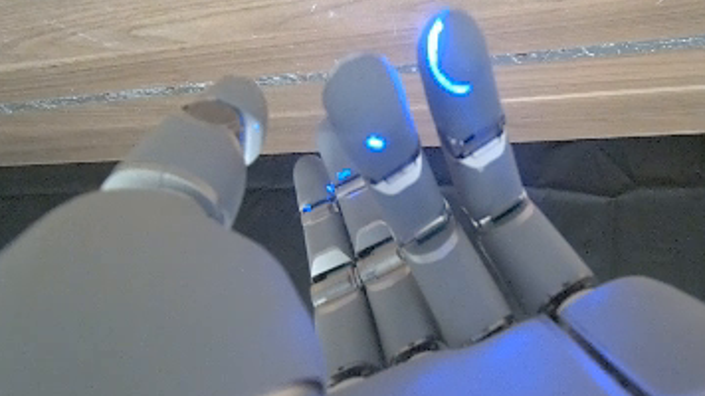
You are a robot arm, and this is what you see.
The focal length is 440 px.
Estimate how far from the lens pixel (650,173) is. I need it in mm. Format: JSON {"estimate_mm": 541}
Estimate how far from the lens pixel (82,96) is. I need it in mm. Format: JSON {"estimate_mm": 509}
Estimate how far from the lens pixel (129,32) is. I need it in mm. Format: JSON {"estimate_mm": 363}
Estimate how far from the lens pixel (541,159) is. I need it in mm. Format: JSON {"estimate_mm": 587}
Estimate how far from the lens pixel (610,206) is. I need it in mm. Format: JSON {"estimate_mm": 551}
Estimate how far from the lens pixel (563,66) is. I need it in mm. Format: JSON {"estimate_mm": 367}
